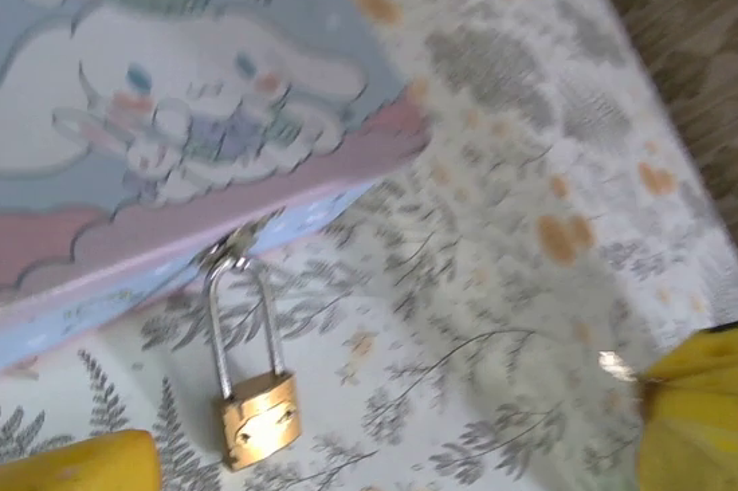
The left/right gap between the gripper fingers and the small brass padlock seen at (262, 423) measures 4.5 cm left.
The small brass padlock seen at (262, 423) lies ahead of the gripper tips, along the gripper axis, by 6.8 cm.
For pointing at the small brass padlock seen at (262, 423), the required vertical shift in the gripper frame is down.
